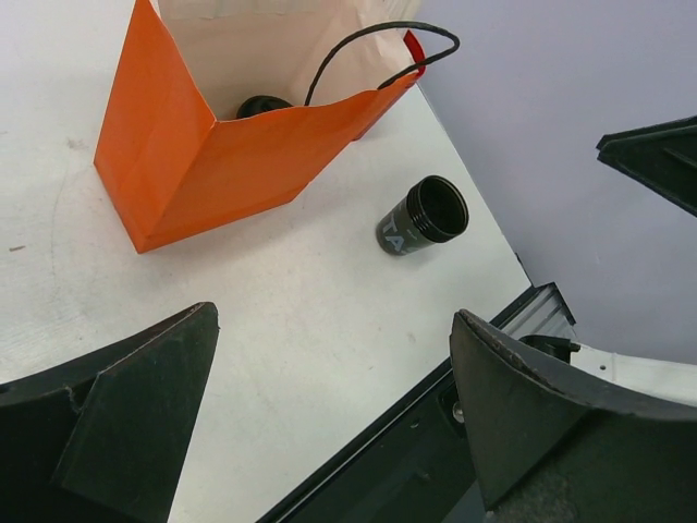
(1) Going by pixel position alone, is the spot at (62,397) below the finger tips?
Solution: yes
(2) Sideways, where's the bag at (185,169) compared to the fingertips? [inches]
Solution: 4.3 in to the left
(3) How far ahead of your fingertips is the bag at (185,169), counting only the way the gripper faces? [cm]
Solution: 15.6 cm
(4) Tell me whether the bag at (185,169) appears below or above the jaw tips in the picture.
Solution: above
